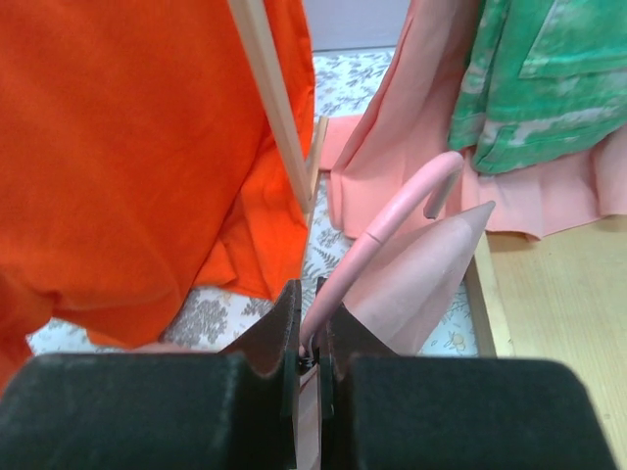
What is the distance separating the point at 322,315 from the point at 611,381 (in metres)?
0.383

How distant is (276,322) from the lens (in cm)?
9.8

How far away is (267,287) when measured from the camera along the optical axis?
43.2 cm

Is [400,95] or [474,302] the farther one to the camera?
[474,302]

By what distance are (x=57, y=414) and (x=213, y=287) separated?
429mm

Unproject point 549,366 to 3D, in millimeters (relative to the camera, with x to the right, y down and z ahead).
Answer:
(21, 11, 34)

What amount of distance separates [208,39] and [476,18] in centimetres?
22.1

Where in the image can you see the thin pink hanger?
[377, 240]

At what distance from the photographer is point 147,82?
0.909ft

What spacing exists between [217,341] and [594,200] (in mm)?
443

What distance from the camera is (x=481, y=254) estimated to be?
1.215 ft

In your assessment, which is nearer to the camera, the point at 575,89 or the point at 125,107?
the point at 125,107

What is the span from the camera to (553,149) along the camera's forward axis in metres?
0.370

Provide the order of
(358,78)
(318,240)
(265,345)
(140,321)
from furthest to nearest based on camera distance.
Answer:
(358,78) > (318,240) > (140,321) > (265,345)

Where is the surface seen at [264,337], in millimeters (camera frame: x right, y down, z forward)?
(-11, 22, 88)

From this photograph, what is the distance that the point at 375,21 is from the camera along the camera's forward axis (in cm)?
57.4

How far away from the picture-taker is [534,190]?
40.8 cm

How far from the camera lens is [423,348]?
0.387 meters
